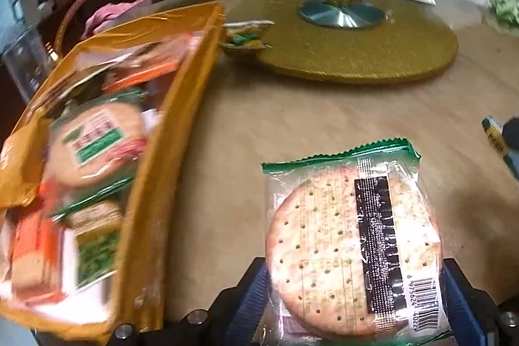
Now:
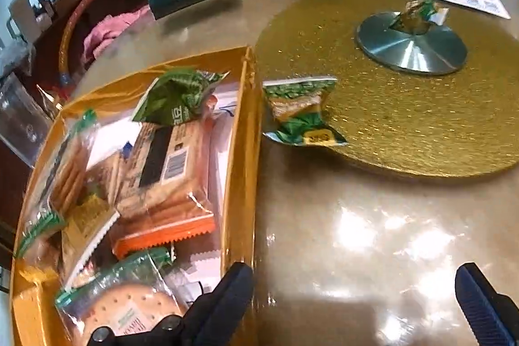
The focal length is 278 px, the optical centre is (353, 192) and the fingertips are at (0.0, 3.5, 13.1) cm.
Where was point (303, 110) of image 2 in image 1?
[245, 31]
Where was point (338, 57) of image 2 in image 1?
[281, 19]
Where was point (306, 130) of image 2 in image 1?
[245, 41]
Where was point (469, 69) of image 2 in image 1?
[383, 27]
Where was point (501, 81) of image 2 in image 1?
[408, 34]
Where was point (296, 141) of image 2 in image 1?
[238, 48]
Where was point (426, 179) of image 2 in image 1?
[331, 81]
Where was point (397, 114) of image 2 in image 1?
[315, 46]
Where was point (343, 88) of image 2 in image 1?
[279, 33]
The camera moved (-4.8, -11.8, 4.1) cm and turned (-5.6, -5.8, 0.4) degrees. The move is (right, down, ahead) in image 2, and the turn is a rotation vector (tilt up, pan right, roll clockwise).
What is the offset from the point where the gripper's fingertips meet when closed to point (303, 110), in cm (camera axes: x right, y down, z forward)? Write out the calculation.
Match in image 1: (245, 31)
Lens distortion: too large to triangulate
Depth by eye ≈ 16.2 cm
Right of the camera ≈ -3.0 cm
Down from the camera ≈ -5.0 cm
Offset = (right, down, depth) − fingertips = (-3.0, -5.0, 16.2) − (0.0, 3.5, 13.1) = (-3.0, -8.5, 3.1) cm
Would the fingertips close on that exact spot? no
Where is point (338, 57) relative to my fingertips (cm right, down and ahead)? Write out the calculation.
Match in image 1: (281, 19)
Lens distortion: too large to triangulate
Depth by eye ≈ 23.8 cm
Right of the camera ≈ -1.4 cm
Down from the camera ≈ -12.7 cm
Offset = (right, down, depth) − fingertips = (-1.4, -12.7, 23.8) − (0.0, 3.5, 13.1) = (-1.4, -16.2, 10.7) cm
Would the fingertips close on that exact spot? no
